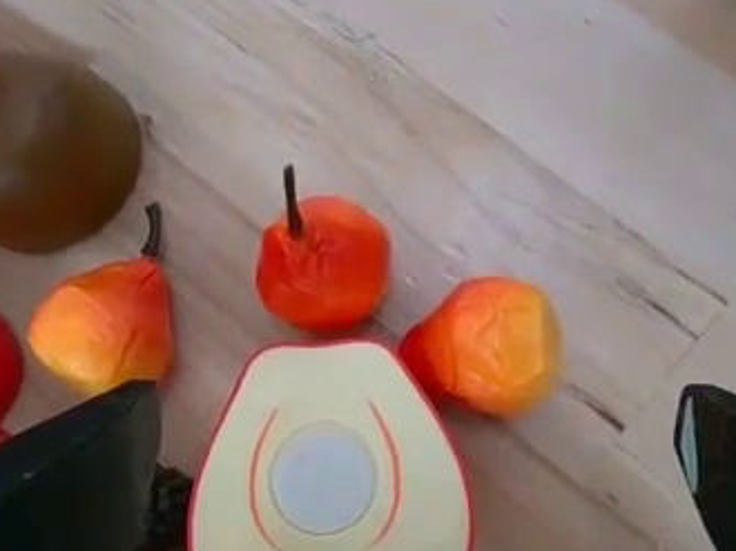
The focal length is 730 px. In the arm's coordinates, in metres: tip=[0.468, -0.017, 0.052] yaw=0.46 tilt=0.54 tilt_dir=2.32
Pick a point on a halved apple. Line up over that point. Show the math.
Halved apple: pixel (331, 516)
Spot straight below the gripper: (437, 411)
Gap right in the image ≈ -0.021 m
Gap up in the image ≈ -0.020 m
Image right, in the arm's axes = (cos(yaw), sin(yaw)) = (cos(0.46), sin(0.46)) = (0.896, 0.444)
Image up, in the arm's axes = (-sin(yaw), cos(yaw)) = (-0.444, 0.896)
Move = gap right * image right + gap up * image up = -0.021 * (0.896, 0.444) + (-0.020) * (-0.444, 0.896) = (-0.010, -0.027) m
Goal = tip + move = (0.468, -0.017) + (-0.010, -0.027) = (0.458, -0.044) m
Length of the move = sqrt((-0.010)^2 + (-0.027)^2) = 0.029 m
Lined up before moving (within 0.02 m)? 0.029 >= 0.02, so no
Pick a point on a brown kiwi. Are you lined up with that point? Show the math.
Brown kiwi: pixel (27, 152)
Spot straight below the gripper: (437, 411)
Gap right in the image ≈ -0.091 m
Gap up in the image ≈ 0.057 m
Image right, in the arm's axes = (cos(yaw), sin(yaw)) = (cos(0.46), sin(0.46)) = (0.896, 0.444)
Image up, in the arm's axes = (-sin(yaw), cos(yaw)) = (-0.444, 0.896)
Move = gap right * image right + gap up * image up = -0.091 * (0.896, 0.444) + 0.057 * (-0.444, 0.896) = (-0.107, 0.011) m
Goal = tip + move = (0.468, -0.017) + (-0.107, 0.011) = (0.361, -0.006) m
Length of the move = sqrt((-0.107)^2 + 0.011^2) = 0.108 m
Lined up (within 0.02 m)? 0.108 >= 0.02, so no
